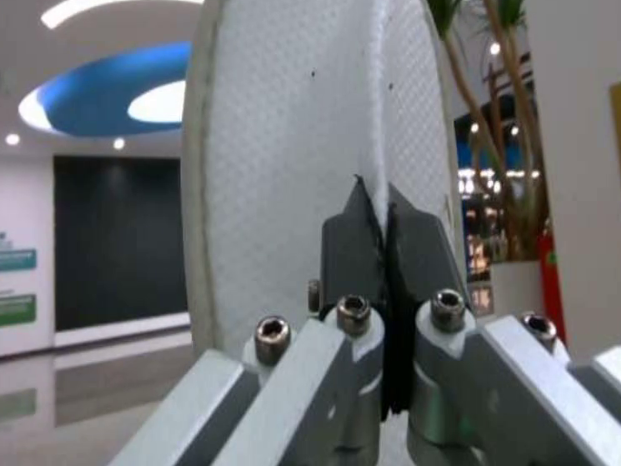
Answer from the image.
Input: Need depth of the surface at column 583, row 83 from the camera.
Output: Somewhere near 1.364 metres.
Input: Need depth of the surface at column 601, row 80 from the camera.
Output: Somewhere near 1.300 metres.
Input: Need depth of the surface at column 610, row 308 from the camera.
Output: Somewhere near 1.341 metres.
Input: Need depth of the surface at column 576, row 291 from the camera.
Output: Somewhere near 1.440 metres.
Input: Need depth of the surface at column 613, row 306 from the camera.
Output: Somewhere near 1.333 metres.
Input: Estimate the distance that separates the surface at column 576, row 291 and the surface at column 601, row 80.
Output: Straight line: 0.580 metres.
